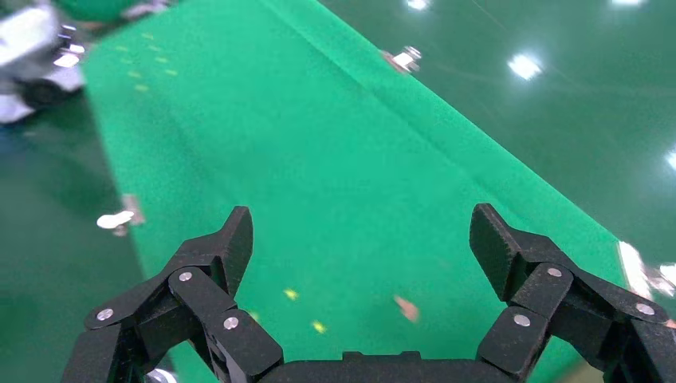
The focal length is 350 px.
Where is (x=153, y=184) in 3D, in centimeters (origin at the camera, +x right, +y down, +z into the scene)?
(-35.3, -2.0, 65.3)

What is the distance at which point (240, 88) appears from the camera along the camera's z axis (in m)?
0.731

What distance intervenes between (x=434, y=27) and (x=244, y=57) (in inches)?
16.45

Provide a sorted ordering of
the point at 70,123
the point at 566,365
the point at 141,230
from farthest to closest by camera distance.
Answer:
the point at 70,123 → the point at 141,230 → the point at 566,365

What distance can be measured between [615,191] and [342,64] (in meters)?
0.514

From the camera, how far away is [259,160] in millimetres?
630

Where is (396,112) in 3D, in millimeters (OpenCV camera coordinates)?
(100, -149, 621)

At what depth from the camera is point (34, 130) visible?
1.784 metres

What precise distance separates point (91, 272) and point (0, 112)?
1.788 metres

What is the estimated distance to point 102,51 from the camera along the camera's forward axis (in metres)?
0.927

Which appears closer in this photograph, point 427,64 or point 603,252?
point 603,252

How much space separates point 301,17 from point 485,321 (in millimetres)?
727

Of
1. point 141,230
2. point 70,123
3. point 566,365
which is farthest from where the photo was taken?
point 70,123

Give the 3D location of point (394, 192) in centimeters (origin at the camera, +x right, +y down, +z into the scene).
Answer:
(8.6, -0.4, 55.5)

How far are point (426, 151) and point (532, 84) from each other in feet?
0.751

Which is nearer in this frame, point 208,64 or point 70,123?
point 208,64

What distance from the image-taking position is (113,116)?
0.778 meters

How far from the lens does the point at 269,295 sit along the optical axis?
52.5cm

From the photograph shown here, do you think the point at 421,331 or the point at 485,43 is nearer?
the point at 421,331

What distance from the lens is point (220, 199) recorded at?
607 mm

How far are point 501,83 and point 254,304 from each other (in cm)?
56.0

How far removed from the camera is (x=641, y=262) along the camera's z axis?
0.447 meters

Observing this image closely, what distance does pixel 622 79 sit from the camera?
0.567 m
